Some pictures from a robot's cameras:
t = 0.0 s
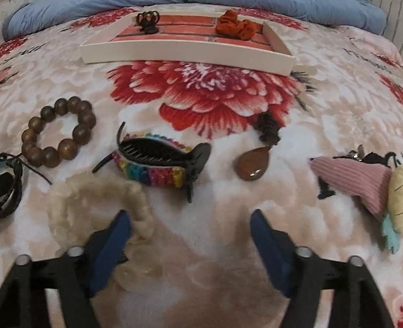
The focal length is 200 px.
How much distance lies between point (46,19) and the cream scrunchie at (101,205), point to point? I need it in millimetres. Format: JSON {"result_mm": 987}
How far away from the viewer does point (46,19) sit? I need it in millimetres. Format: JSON {"result_mm": 509}
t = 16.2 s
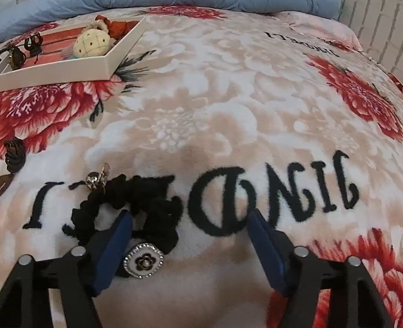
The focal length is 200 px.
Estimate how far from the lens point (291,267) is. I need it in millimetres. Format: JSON {"result_mm": 67}
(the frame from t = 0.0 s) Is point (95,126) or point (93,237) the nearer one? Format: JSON {"result": "point (93,237)"}
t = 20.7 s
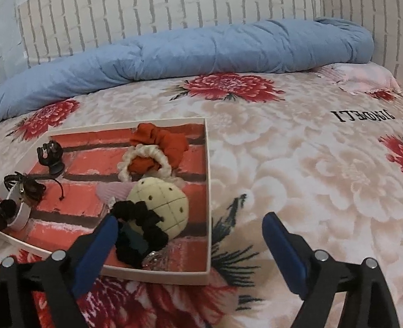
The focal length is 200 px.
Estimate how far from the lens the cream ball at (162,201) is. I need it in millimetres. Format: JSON {"result_mm": 170}
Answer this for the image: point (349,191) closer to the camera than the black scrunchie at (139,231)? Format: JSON {"result": false}
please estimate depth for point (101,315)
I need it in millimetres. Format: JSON {"result_mm": 122}
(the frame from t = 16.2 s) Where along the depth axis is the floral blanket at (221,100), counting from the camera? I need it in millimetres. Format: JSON {"result_mm": 201}
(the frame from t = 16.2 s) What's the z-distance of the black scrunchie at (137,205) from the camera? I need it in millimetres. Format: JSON {"result_mm": 119}
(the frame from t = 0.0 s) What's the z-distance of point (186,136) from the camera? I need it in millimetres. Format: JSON {"result_mm": 173}
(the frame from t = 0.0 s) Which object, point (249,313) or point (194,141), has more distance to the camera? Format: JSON {"result": "point (194,141)"}
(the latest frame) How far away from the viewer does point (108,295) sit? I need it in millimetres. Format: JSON {"result_mm": 138}
